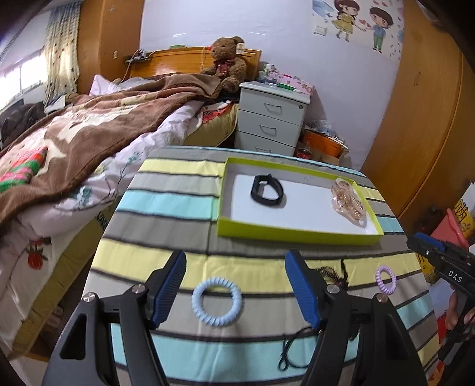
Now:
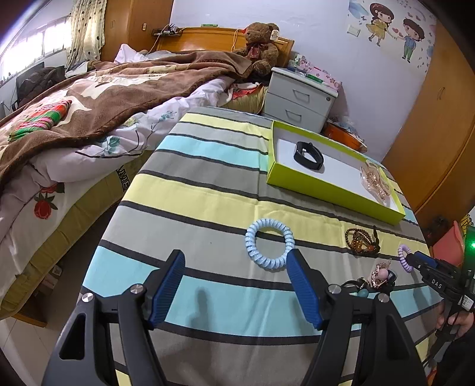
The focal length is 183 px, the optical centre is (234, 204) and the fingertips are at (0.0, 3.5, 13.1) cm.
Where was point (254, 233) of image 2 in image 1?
[199, 294]
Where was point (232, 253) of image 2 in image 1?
[181, 313]
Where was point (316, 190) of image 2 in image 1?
[270, 235]
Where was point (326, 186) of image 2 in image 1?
[280, 230]
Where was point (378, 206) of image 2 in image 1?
[347, 235]
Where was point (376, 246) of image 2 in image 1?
[343, 282]
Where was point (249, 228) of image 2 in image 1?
[195, 290]
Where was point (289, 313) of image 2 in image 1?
[236, 363]
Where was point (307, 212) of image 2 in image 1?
[261, 260]
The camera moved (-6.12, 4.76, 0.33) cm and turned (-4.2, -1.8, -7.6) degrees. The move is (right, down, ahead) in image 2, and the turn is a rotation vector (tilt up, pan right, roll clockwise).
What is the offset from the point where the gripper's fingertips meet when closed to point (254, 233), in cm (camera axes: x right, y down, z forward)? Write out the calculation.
Same point in image 1: (199, 294)
Lens distortion: too large to triangulate
Estimated depth ≈ 17.7 cm
Right of the camera = (x - centre x) · depth / focal length = (254 - 234) · 17.7 / 183 = 1.9 cm
Down from the camera = (y - centre y) · depth / focal length = (233 - 204) · 17.7 / 183 = 2.8 cm
Offset = (right, down, depth) - fingertips = (1.9, 2.8, 17.7) - (0.0, 3.5, 13.1) = (1.9, -0.7, 4.6) cm
If I closed now, would that point be between the fingertips? no
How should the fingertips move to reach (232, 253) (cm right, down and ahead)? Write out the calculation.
Same point in image 1: (181, 313)
Lens distortion: too large to triangulate
Estimated depth ≈ 16.6 cm
Right of the camera ≈ -0.2 cm
Down from the camera ≈ 4.6 cm
Offset = (right, down, depth) - fingertips = (-0.2, 4.6, 16.6) - (0.0, 3.5, 13.1) = (-0.2, 1.1, 3.5) cm
If I closed now, would that point be between the fingertips? no
